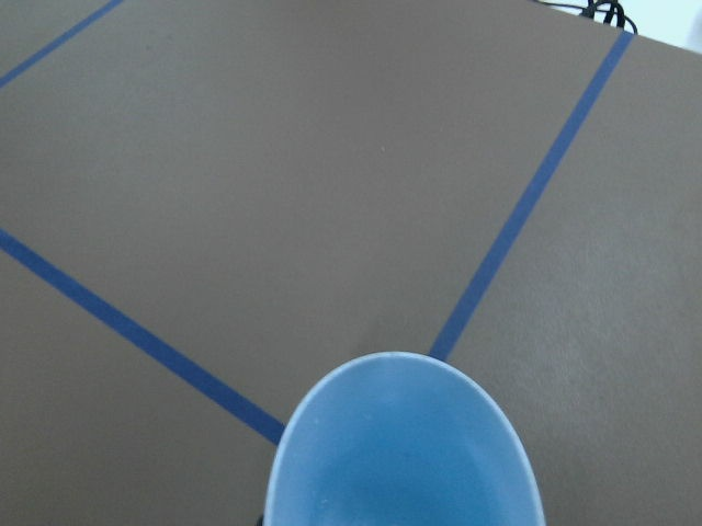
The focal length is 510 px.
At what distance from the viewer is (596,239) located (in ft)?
0.987

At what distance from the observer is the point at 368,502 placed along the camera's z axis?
18.6cm

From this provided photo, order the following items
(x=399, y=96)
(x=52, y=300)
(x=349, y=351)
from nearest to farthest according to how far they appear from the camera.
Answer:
(x=349, y=351)
(x=52, y=300)
(x=399, y=96)

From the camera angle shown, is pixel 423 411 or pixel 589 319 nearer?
pixel 423 411

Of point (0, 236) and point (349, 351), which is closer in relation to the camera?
point (349, 351)

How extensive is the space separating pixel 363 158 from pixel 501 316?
13.9cm

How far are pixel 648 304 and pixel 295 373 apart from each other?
19.6cm

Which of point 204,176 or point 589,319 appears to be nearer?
point 589,319

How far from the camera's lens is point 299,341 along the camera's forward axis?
272 millimetres

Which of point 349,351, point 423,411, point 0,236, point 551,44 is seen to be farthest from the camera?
point 551,44

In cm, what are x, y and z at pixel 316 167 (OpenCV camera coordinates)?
(-2.3, -6.3, 33.7)

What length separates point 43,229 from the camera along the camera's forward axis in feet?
1.037

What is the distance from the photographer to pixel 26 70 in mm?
400

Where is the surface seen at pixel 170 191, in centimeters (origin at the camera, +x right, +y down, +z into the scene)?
(-11.8, -4.6, 32.9)

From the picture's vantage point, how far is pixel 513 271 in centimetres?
29.1

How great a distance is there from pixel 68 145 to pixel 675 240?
400mm

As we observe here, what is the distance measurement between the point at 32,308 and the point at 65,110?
16.7 cm

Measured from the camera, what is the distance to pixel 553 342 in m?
0.268

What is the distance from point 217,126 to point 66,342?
175mm

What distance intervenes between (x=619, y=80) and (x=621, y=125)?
47mm

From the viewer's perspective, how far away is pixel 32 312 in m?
0.285

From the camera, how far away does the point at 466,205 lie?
12.48 inches

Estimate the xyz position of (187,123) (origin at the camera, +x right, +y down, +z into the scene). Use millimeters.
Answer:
(-118, -99, 362)
